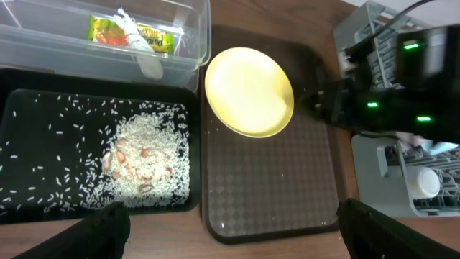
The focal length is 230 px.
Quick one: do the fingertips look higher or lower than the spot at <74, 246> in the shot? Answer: higher
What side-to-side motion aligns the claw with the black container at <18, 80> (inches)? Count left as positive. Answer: 11.1
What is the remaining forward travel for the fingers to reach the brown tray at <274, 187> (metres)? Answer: 0.263
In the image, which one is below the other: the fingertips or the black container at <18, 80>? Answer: the fingertips
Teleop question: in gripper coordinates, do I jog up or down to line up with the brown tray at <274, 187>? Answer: down
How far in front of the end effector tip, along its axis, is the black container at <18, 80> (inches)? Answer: 9.2
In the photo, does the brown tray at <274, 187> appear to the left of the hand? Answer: no
